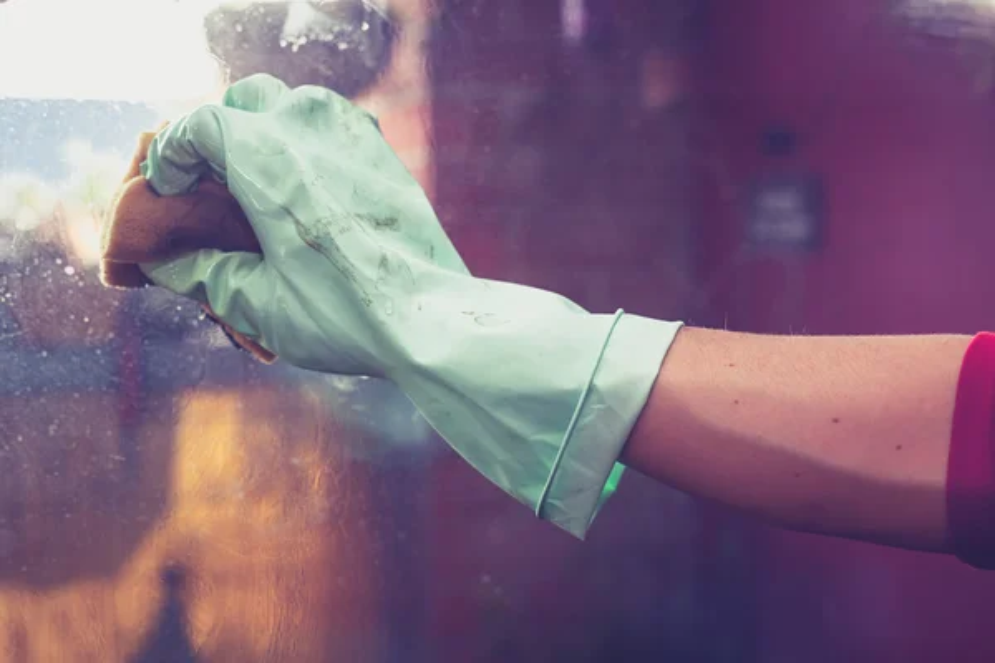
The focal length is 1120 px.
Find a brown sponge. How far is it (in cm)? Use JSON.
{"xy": [171, 232], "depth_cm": 56.6}
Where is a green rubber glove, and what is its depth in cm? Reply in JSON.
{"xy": [407, 299], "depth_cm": 48.5}
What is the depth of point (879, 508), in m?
0.416
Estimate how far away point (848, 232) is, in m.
0.747
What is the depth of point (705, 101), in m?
0.750
